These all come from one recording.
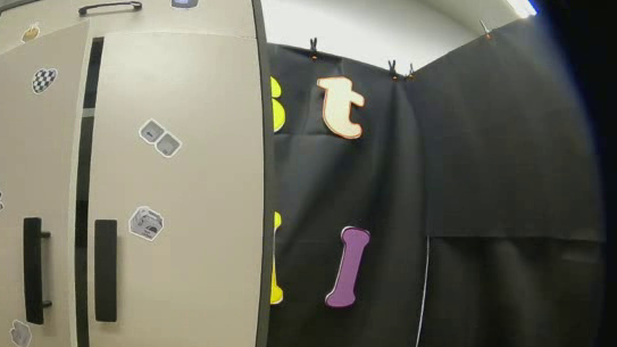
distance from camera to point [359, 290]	110.1 cm.
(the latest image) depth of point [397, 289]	115.0 cm.
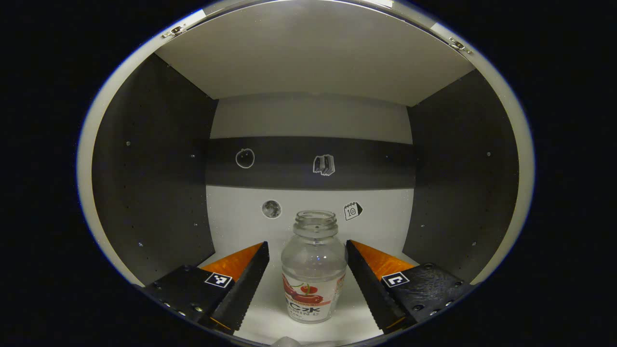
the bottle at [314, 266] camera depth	10.8 cm.
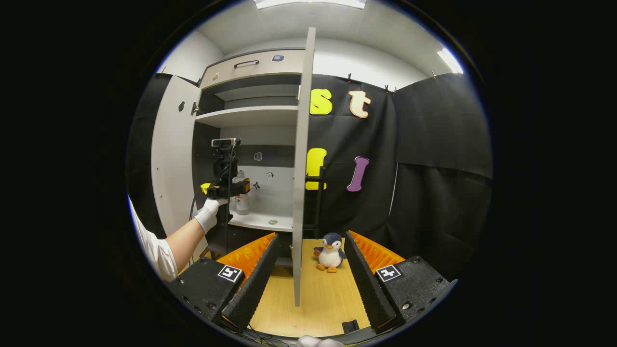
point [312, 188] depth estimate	100.6 cm.
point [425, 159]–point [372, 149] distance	43.8 cm.
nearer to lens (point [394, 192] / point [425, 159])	Point [425, 159].
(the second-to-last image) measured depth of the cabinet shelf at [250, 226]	28.4 cm.
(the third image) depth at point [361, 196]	109.3 cm.
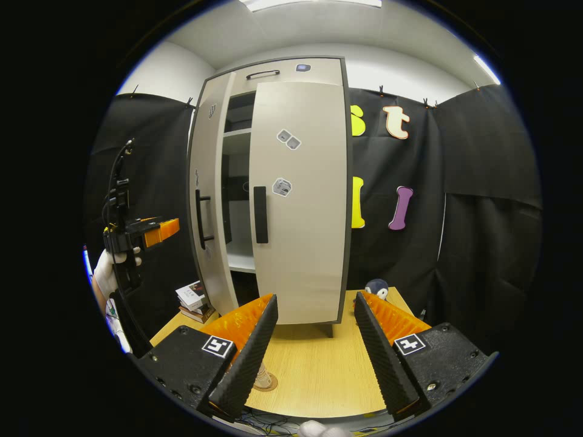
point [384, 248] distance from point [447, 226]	49.4 cm.
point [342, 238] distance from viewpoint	44.9 cm.
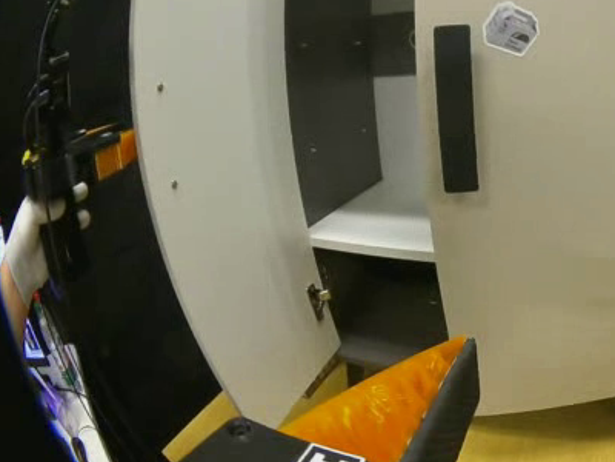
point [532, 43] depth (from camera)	31.3 cm.
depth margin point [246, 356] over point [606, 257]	21.7 cm.
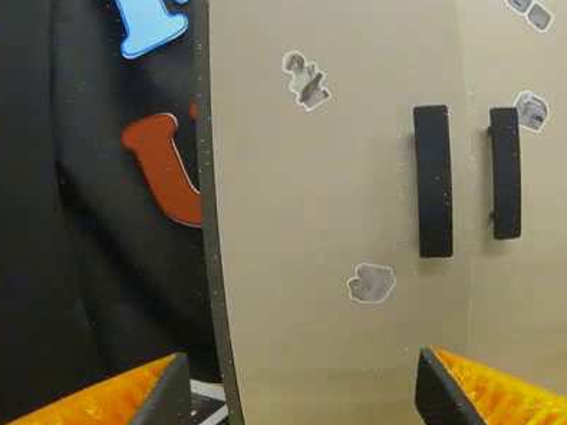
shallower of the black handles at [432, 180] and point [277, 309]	The black handles at [432, 180].
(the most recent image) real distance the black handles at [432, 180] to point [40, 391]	93.1 cm.
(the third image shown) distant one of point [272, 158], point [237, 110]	Point [272, 158].
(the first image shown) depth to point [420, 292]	117.8 cm.
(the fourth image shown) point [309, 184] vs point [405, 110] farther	Point [405, 110].
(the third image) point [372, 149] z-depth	101.1 cm.
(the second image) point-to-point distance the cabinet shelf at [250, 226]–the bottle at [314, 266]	21.8 cm.
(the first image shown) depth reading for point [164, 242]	39.5 cm.
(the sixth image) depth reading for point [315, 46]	38.4 cm.
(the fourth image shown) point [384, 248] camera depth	100.2 cm.
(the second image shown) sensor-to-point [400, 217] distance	30.9 cm.
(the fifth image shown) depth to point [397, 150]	81.3 cm.
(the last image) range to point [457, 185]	37.4 cm.
